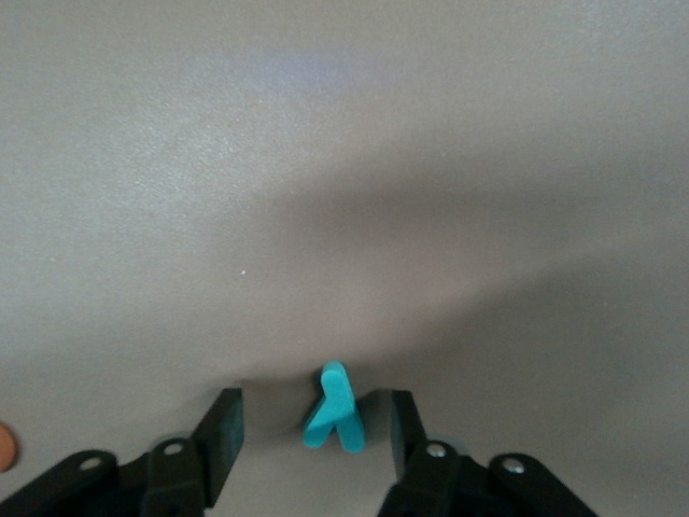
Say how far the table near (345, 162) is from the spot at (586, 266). 96 millimetres
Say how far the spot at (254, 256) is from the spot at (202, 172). 35 millimetres
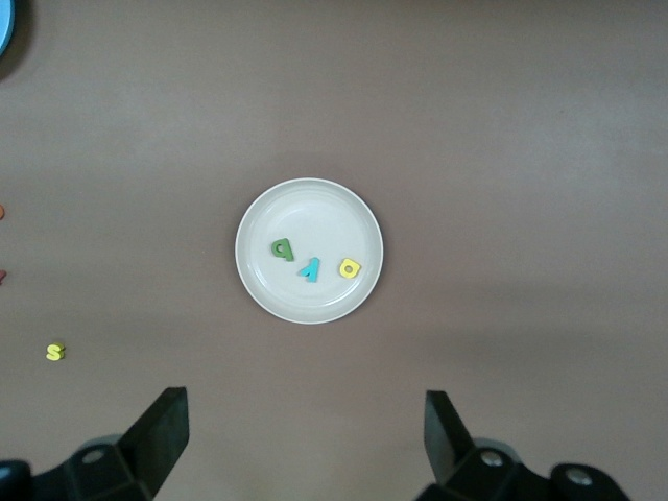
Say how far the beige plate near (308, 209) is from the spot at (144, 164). 235 millimetres
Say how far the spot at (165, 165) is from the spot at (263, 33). 220 millimetres
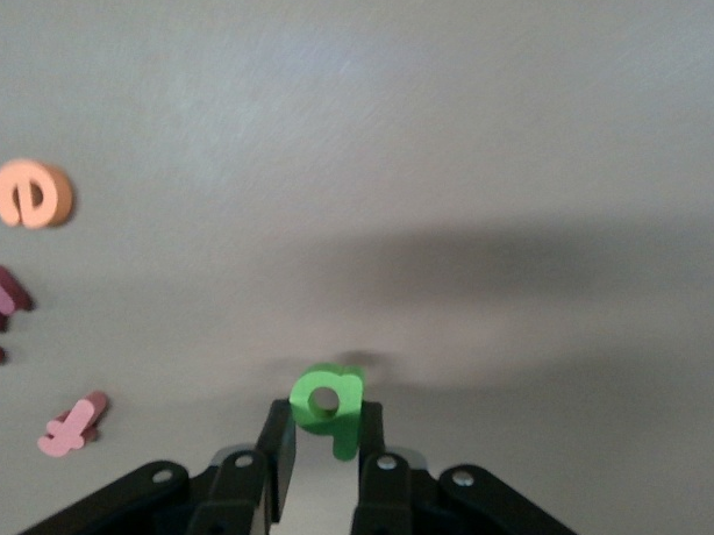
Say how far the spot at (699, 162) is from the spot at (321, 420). 161 millimetres
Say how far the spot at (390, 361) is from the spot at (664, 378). 107 millimetres
